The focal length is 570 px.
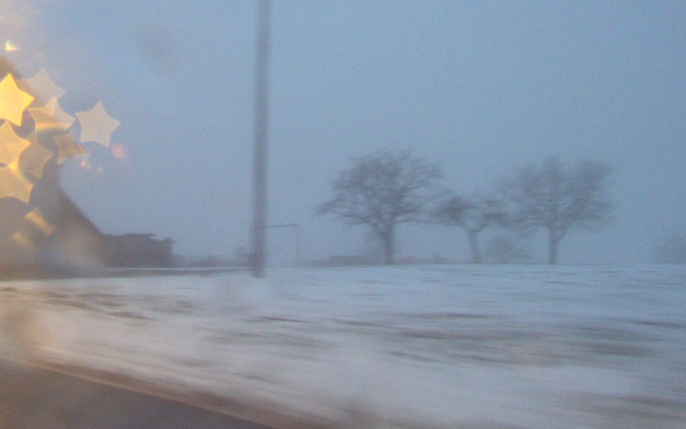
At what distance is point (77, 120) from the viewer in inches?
102

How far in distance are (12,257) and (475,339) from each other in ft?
91.8

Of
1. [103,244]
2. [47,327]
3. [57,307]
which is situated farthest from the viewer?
[103,244]

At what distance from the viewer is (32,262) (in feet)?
93.9

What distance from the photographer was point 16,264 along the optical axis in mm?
27858

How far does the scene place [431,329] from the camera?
25.2ft

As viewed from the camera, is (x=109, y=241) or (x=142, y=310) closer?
(x=142, y=310)

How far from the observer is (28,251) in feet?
93.4

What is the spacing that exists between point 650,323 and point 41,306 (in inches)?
418

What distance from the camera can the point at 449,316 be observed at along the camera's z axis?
902 cm

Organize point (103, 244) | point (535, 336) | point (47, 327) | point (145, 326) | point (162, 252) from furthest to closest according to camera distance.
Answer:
point (162, 252)
point (103, 244)
point (47, 327)
point (145, 326)
point (535, 336)

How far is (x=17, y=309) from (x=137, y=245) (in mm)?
28784

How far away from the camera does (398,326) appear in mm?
8043

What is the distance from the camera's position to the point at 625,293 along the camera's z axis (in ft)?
47.0

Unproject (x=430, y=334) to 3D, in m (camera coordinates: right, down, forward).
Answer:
(1.08, 1.48, 7.40)

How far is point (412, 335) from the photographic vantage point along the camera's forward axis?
7.49 m

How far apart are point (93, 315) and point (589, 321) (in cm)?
809

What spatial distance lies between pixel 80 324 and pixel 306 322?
4.00m

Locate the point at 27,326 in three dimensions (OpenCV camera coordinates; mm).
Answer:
(-5485, 1892, 9213)

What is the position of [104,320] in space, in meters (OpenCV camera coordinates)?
(-4.08, 1.75, 9.24)

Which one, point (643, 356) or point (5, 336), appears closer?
point (643, 356)

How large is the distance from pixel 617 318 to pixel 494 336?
3363 mm
